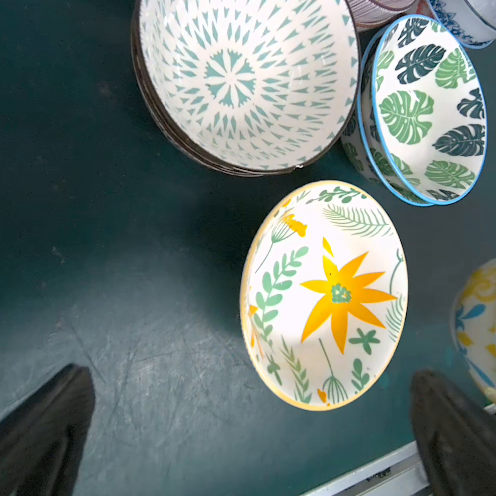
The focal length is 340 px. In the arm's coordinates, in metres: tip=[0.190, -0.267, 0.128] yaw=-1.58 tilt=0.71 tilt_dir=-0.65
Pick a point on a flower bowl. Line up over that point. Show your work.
Flower bowl: pixel (324, 284)
Going straight down, the gripper lands at: (161, 305)
Offset right in the picture ≈ 0.106 m
Offset up in the picture ≈ 0.006 m
Picture right, in the arm's axes = (cos(yaw), sin(yaw)) = (cos(-1.58), sin(-1.58)) = (-0.009, -1.000)
Picture up, in the arm's axes = (-sin(yaw), cos(yaw)) = (1.000, -0.009)
Move = offset right · picture right + offset up · picture up = 0.106 · (-0.009, -1.000) + 0.006 · (1.000, -0.009) = (0.005, -0.106) m
New position = tip + move = (0.190, -0.267) + (0.005, -0.106) = (0.195, -0.373) m
Distance to move = √(0.005² + (-0.106)²) = 0.106 m
Lined up before moving (within 0.02 m)? 0.106 ≥ 0.02, so no
